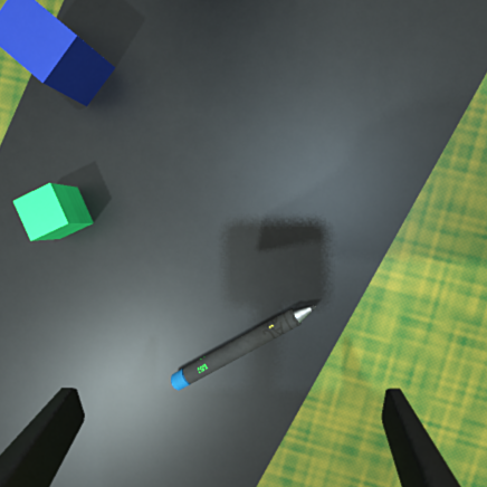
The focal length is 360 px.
Do I correct left or right to get aligned with the cube located at (53, 211)? Format: JSON Answer: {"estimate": "left"}
Left or right: where is the block located at (48, 48) relative to the jaws? Format: JSON Answer: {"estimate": "left"}
What's the left-right, up-down, front-back correction to get the jaws on the spot at pixel (428, 7) (cm)? Format: JSON Count right and up and forward as positive. Answer: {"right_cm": 9.4, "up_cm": 13.3, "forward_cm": 13.5}
Along the direction of approach, how far does the cube located at (53, 211) lie ahead of the tips (cm)? Format: JSON Answer: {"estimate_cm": 8.9}
tell me up or down in the wrist image to point at the cube located at (53, 211)
Format: JSON Answer: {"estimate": "up"}
